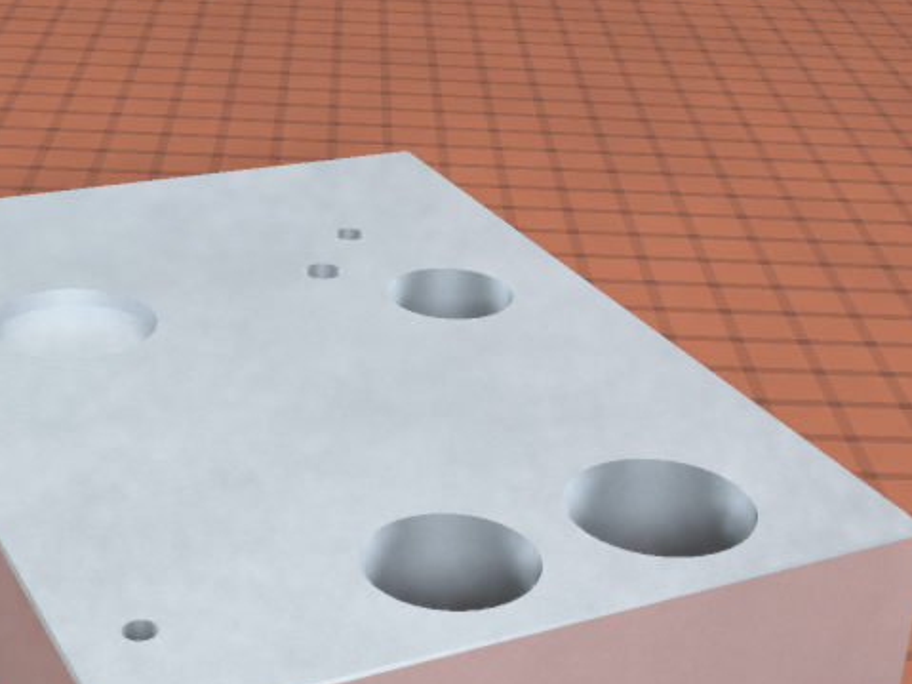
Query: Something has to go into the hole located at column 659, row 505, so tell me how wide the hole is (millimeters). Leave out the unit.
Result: 29
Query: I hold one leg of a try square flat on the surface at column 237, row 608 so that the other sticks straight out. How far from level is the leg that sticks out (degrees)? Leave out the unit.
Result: 90
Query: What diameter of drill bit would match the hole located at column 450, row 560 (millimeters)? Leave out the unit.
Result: 26
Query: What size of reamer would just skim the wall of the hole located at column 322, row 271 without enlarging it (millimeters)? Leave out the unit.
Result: 7
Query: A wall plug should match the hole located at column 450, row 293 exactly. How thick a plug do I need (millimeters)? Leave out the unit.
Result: 23
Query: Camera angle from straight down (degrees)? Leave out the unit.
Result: 65
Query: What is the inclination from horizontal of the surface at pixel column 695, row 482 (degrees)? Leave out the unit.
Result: 90
